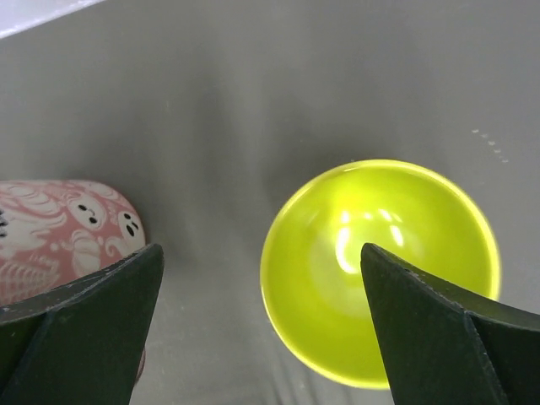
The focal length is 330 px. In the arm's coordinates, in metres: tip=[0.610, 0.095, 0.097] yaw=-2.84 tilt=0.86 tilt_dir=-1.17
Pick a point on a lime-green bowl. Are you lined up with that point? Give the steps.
Lime-green bowl: pixel (398, 206)
Spot straight below the gripper: (264, 246)
Offset right in the image ≈ 0.070 m
Offset up in the image ≈ 0.019 m
Image right, in the arm's axes = (cos(yaw), sin(yaw)) = (cos(-2.84), sin(-2.84)) = (-0.955, -0.297)
Image up, in the arm's axes = (-sin(yaw), cos(yaw)) = (0.297, -0.955)
Move = offset right * image right + offset up * image up = 0.070 * (-0.955, -0.297) + 0.019 * (0.297, -0.955) = (-0.061, -0.039) m
New position = tip + move = (0.610, 0.095) + (-0.061, -0.039) = (0.549, 0.056) m
Distance to move = sqrt((-0.061)^2 + (-0.039)^2) = 0.072 m
Lined up (within 0.02 m)? 0.072 >= 0.02, so no
